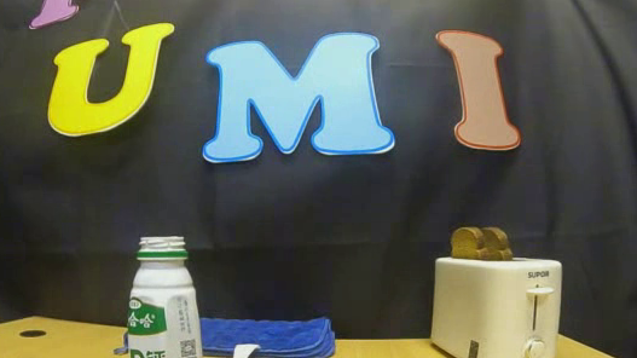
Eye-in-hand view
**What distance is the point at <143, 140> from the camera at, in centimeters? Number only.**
73.5

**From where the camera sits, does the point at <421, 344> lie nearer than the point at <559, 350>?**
no

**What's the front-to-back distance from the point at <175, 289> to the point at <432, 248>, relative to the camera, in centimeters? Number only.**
43.7

